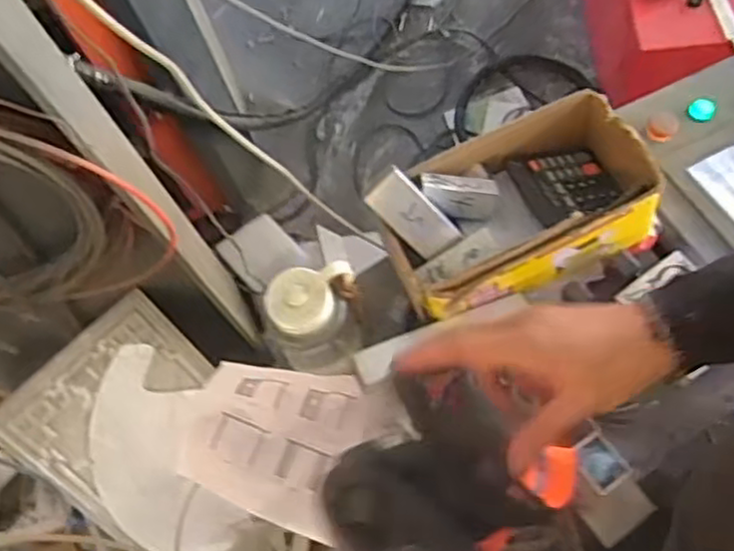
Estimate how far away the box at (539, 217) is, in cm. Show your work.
Edges: (391, 260), (649, 151)
Physical size ≈ 33.2 cm
Size in pixels = √((649 − 391)² + (260 − 151)²) = 280 px
Focal length ≈ 710 px
Distance from the camera = focal length × physical size ÷ size in pixels = 710 × 33.2 ÷ 280 = 84.2 cm
